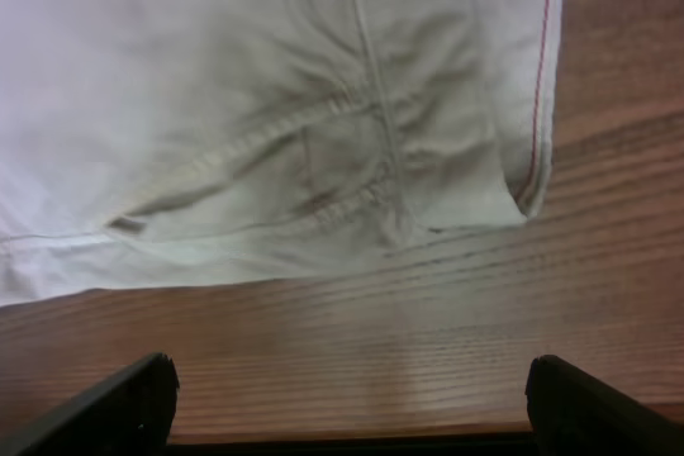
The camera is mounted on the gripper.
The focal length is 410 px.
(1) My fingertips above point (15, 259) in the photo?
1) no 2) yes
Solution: 1
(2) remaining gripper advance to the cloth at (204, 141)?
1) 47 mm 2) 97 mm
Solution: 2
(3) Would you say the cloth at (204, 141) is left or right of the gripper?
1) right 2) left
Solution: 2
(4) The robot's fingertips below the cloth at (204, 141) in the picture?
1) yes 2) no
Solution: 1
